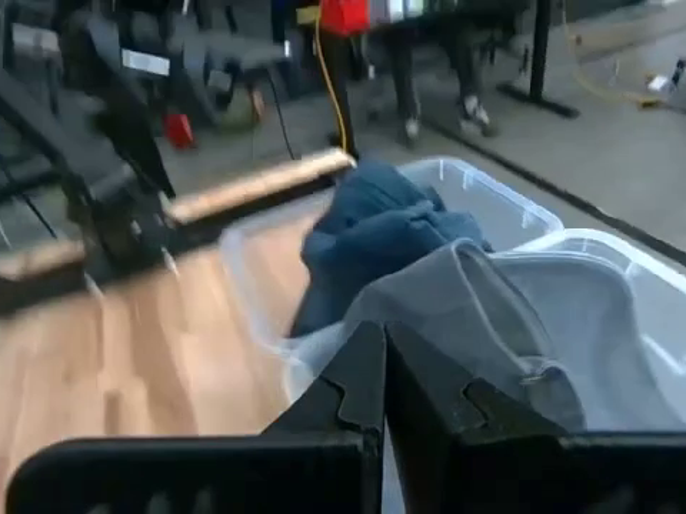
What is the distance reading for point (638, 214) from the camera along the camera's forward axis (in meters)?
2.012

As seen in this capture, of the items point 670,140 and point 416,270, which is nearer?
point 416,270

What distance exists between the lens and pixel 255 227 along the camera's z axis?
0.717m

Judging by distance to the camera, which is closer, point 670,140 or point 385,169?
point 385,169

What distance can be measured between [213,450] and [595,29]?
17.703 ft

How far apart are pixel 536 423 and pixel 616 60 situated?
4.433 metres

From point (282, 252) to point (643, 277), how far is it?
0.455m

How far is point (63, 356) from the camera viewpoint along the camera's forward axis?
1.810 ft

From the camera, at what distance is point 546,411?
281 millimetres

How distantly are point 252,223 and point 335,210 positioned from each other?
0.335m

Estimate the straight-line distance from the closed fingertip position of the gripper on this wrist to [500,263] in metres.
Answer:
0.183

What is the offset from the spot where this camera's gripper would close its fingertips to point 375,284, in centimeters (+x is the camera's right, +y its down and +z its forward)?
(0.8, -0.3, 15.4)

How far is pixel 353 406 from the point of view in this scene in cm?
6.5

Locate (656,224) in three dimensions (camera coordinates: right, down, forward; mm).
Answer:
(1320, -136, 1939)

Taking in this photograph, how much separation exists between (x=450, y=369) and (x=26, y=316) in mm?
712

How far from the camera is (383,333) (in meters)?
0.096

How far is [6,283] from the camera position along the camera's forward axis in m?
0.631

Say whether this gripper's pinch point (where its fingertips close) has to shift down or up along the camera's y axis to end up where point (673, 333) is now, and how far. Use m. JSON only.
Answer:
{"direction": "down", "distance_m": 0.031}

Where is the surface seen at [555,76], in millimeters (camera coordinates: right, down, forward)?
(1633, -1392, 3556)

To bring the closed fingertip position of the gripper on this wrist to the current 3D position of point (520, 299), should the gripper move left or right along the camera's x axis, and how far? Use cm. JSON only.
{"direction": "right", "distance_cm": 9.6}

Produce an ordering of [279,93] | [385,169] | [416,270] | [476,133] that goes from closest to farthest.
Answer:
[416,270], [385,169], [476,133], [279,93]

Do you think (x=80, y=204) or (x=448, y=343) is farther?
(x=80, y=204)

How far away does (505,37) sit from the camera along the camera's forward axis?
3.696 meters

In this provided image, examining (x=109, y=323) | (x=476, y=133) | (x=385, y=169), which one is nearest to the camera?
(x=385, y=169)

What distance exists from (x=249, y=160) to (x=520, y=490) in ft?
10.363

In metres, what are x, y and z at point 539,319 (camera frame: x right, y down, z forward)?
(0.123, 0.039, 0.290)

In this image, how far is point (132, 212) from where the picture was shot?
25.64 inches
